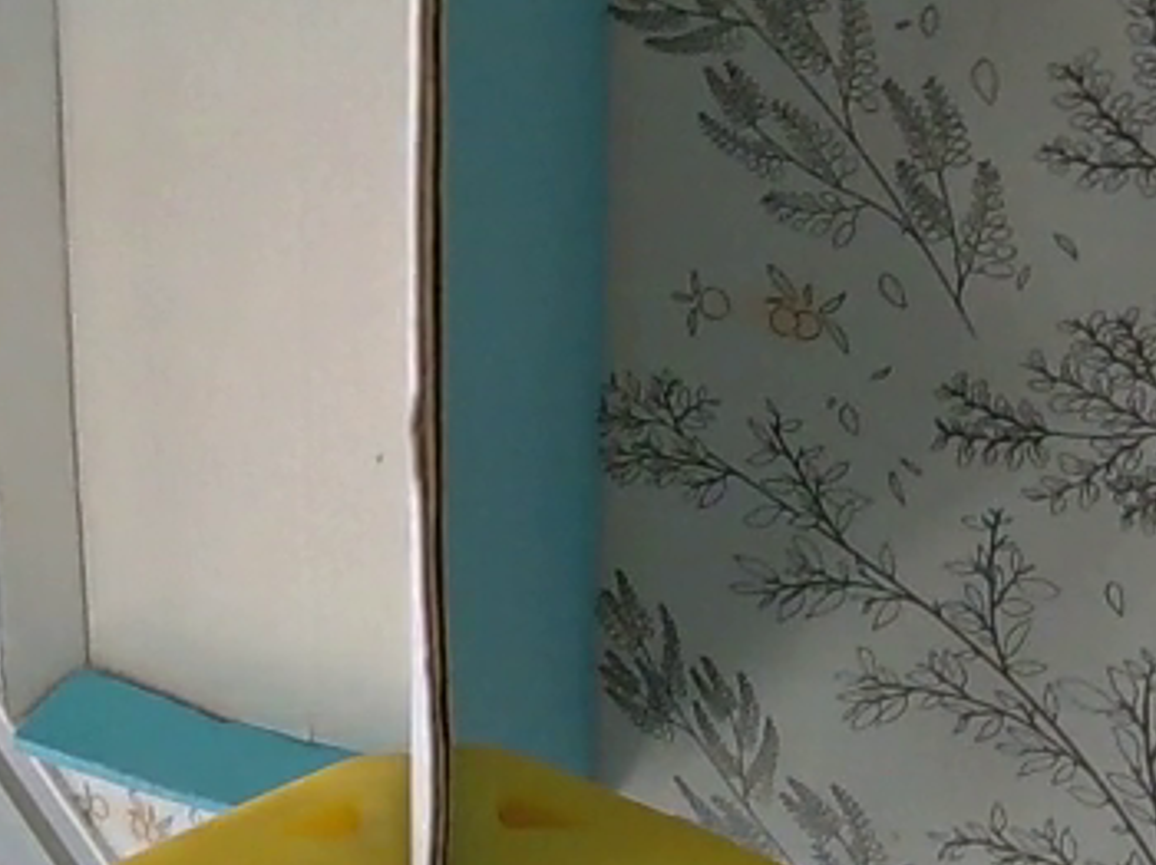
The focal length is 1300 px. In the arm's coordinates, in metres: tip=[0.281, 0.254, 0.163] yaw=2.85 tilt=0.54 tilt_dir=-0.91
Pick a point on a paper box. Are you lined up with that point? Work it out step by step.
Paper box: pixel (219, 265)
Going straight down, the gripper lands at: (790, 416)
Offset right in the picture ≈ -0.114 m
Offset up in the picture ≈ 0.025 m
Picture right, in the arm's axes = (cos(yaw), sin(yaw)) = (cos(2.85), sin(2.85)) = (-0.958, 0.287)
Picture up, in the arm's axes = (-sin(yaw), cos(yaw)) = (-0.287, -0.958)
Move = offset right × picture right + offset up × picture up = -0.114 × (-0.958, 0.287) + 0.025 × (-0.287, -0.958) = (0.102, -0.057) m
Goal = tip + move = (0.281, 0.254) + (0.102, -0.057) = (0.383, 0.197) m
Distance to move = √(0.102² + (-0.057)²) = 0.117 m
Lined up (within 0.02 m)? 0.117 ≥ 0.02, so no
